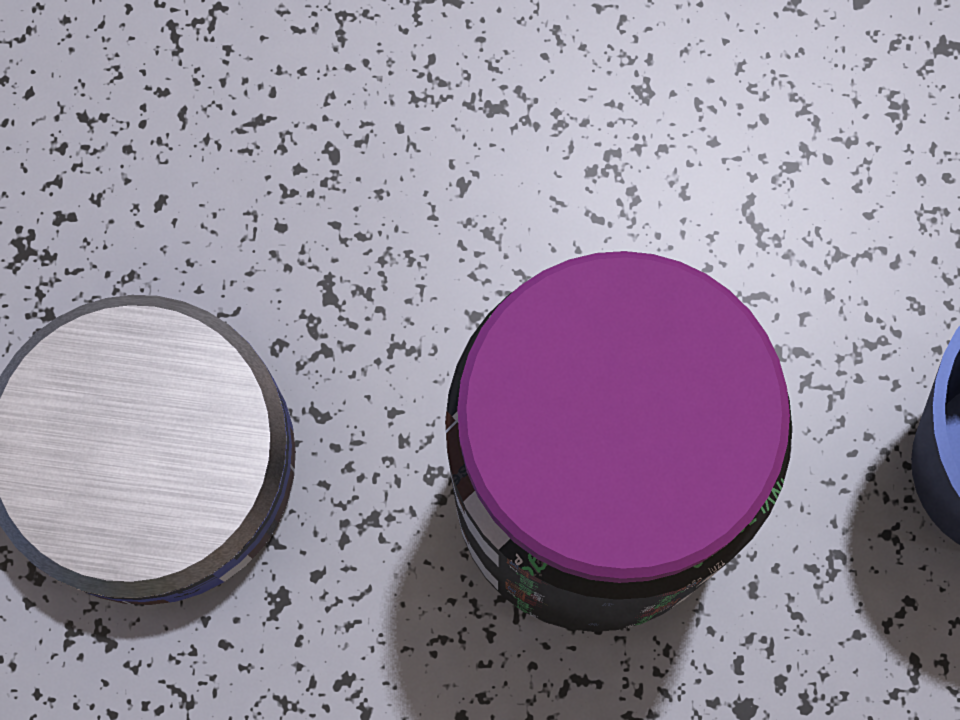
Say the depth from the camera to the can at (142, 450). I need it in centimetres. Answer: Approximately 55.1cm
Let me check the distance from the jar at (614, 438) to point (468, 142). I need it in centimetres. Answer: Approximately 18.7cm
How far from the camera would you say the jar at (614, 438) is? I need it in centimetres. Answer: Approximately 44.0cm
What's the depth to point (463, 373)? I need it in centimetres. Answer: Approximately 44.5cm
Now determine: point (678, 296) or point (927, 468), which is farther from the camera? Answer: Point (927, 468)
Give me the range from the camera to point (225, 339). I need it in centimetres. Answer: Approximately 55.7cm
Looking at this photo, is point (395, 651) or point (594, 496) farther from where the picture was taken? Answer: Point (395, 651)
